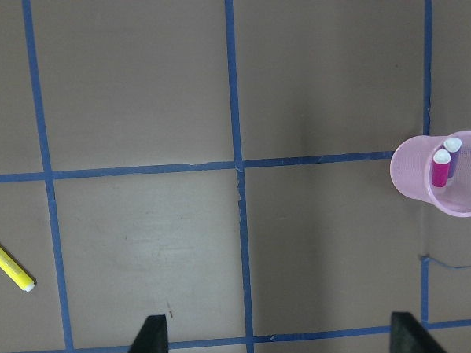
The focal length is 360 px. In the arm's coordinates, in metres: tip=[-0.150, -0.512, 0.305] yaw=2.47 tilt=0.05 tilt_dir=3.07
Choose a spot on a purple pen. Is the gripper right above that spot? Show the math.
Purple pen: at (451, 145)
Where the gripper would land: (249, 213)
Error right in the picture ≈ 0.192 m
Error up in the picture ≈ 0.080 m
Picture right, in the arm's axes = (cos(yaw), sin(yaw)) = (cos(2.47), sin(2.47)) = (-0.783, 0.622)
Picture up, in the arm's axes = (-sin(yaw), cos(yaw)) = (-0.622, -0.783)
Move = error right * picture right + error up * picture up = 0.192 * (-0.783, 0.622) + 0.080 * (-0.622, -0.783) = (-0.200, 0.057) m
New position = tip + move = (-0.150, -0.512) + (-0.200, 0.057) = (-0.350, -0.455) m
Length of the move = sqrt((-0.200)^2 + 0.057^2) = 0.208 m
Lined up (within 0.02 m)? 0.208 >= 0.02, so no
